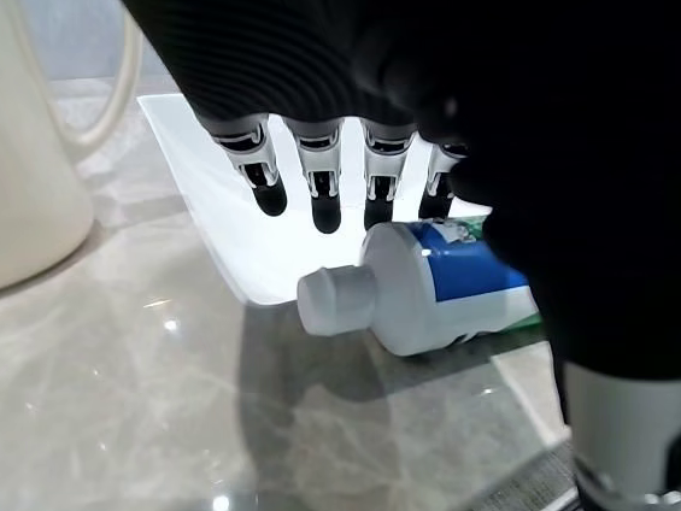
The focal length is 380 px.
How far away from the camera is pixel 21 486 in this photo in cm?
9.9

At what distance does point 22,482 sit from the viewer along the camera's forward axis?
0.10 meters

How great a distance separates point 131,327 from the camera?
0.14m

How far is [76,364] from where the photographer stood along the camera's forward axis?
0.13 m

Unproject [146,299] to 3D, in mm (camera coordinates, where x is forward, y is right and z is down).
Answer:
(155, -77, 18)

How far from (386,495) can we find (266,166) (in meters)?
0.12

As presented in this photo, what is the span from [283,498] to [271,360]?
4.6 cm

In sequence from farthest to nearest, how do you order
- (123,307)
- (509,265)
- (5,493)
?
(123,307)
(5,493)
(509,265)

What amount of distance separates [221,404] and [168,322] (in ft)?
0.14

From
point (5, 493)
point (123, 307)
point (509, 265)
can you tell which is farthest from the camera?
point (123, 307)

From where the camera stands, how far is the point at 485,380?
0.466ft

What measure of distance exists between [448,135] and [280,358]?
105 millimetres

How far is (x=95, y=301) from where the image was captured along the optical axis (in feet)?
0.49

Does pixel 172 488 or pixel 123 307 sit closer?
pixel 172 488

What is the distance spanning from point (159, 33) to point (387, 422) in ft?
0.41

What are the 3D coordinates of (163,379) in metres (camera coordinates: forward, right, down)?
(0.128, -0.060, 0.042)

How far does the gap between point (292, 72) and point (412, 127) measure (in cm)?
4.6

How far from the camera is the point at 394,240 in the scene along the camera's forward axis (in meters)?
0.12

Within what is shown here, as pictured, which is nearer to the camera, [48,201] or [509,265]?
[509,265]

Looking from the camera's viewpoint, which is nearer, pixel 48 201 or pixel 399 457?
pixel 399 457

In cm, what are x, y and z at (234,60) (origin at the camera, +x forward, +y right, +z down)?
(7.9, -2.1, -3.9)

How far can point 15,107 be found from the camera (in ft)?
0.52

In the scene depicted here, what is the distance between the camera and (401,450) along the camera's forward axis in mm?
124
